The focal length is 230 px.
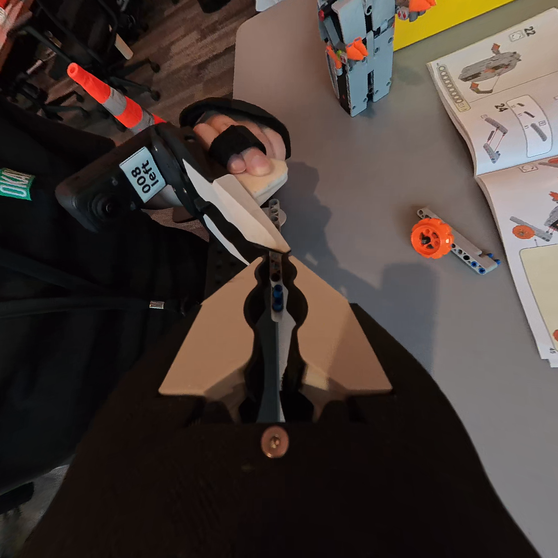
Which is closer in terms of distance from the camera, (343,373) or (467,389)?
(343,373)

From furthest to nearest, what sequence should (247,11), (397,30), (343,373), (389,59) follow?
(247,11)
(397,30)
(389,59)
(343,373)

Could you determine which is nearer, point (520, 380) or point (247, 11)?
point (520, 380)

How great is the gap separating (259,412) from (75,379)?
186 mm

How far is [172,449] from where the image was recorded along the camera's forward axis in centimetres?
4.9

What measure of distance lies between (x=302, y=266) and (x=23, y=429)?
297 millimetres

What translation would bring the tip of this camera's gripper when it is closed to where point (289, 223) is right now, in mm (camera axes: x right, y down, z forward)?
(15, -61, 160)

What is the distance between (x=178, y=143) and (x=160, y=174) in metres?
0.08

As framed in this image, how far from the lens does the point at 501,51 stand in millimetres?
269

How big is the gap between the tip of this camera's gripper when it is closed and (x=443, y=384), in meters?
0.19

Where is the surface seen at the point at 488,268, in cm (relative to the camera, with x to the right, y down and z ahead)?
(18.6, -1.0, 20.8)

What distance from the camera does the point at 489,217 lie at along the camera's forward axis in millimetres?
230

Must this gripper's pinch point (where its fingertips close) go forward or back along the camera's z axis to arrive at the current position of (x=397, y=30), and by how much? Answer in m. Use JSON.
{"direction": "forward", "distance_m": 0.149}

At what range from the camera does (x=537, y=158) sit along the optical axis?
0.23m

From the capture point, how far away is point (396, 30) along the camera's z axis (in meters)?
0.30

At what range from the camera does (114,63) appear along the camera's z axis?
93.61 inches

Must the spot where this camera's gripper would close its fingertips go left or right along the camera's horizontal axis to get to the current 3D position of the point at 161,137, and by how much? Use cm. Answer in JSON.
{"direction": "left", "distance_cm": 8.8}

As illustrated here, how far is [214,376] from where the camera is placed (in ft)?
0.22

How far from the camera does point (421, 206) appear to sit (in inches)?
10.10

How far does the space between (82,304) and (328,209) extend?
0.29 m

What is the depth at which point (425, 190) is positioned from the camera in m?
0.26

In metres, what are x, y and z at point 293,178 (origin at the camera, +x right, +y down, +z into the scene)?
(0.020, -0.142, 0.332)

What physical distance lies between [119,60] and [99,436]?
363.4 centimetres

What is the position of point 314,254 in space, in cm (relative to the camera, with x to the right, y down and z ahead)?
(4.4, -3.1, 28.8)

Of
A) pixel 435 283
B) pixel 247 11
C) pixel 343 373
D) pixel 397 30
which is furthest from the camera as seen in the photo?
pixel 247 11

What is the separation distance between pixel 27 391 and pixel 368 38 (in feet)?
1.58
